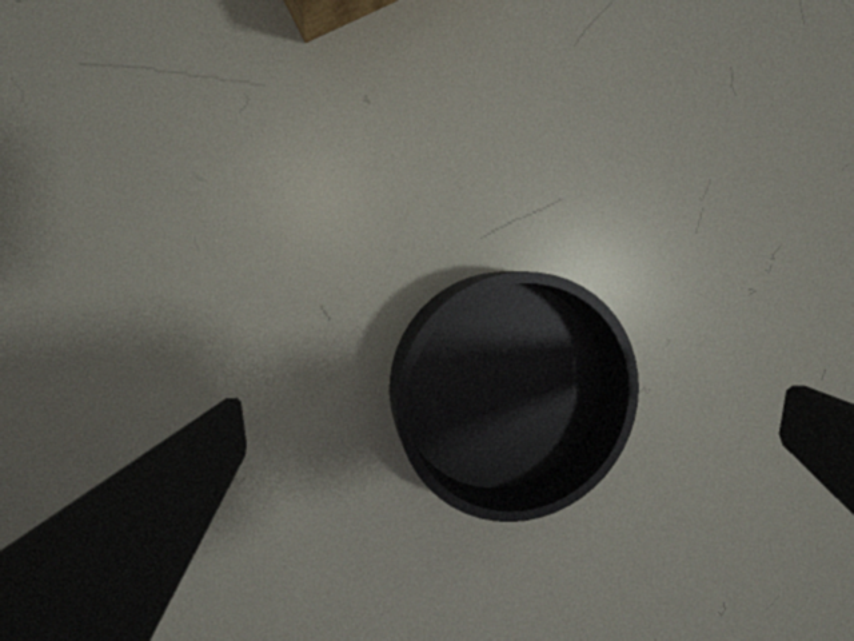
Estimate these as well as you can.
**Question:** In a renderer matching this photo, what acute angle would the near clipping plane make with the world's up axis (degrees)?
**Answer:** 77°

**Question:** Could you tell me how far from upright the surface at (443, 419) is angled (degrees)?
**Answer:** 90°

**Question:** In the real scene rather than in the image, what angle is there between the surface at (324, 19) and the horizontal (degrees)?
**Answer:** 90°

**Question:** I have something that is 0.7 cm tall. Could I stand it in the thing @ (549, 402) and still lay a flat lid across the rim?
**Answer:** Yes

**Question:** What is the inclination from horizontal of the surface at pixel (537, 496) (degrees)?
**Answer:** 89°

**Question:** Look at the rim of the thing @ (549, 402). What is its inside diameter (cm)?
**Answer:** 5.7 cm

